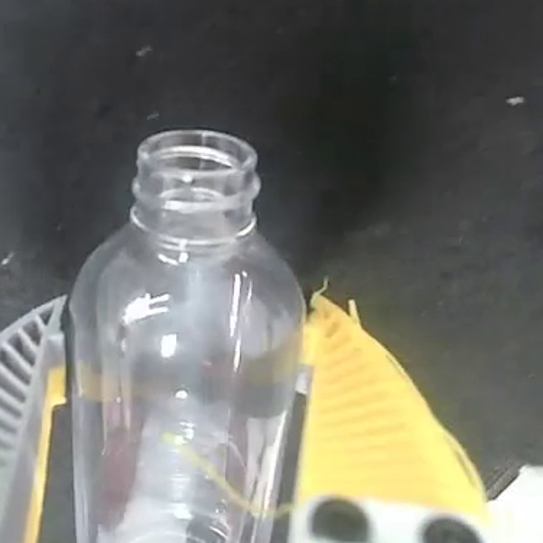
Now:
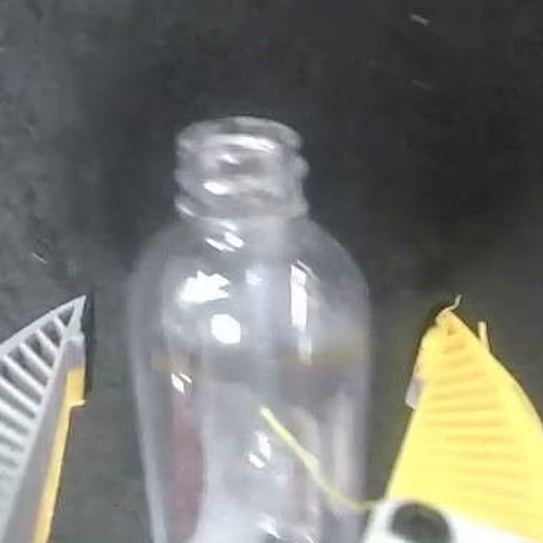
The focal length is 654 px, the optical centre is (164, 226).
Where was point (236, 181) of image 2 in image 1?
moved
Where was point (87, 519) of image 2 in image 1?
out of view
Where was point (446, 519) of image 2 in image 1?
on the gripper
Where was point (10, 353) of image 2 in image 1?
on the gripper
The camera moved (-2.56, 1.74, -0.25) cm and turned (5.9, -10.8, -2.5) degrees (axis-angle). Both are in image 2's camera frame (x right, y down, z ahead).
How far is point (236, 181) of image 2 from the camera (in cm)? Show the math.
Match in image 1: it moved, so can't triangulate
Estimated depth ≈ 11.5 cm
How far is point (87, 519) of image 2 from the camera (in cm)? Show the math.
Match in image 1: out of view, so can't triangulate
Estimated depth ≈ 16.0 cm
